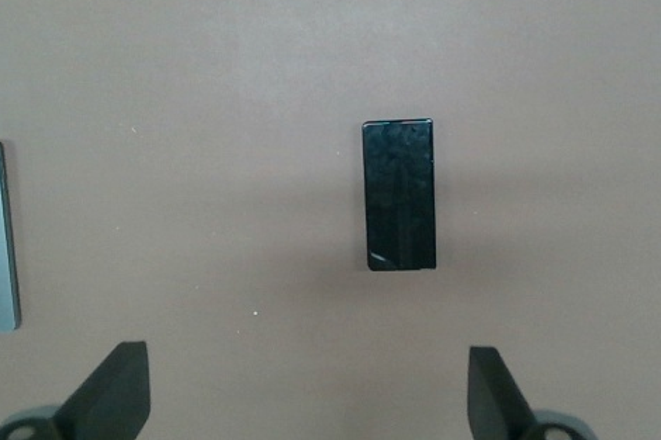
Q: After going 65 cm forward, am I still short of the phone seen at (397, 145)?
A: No
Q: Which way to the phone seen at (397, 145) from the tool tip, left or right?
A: right
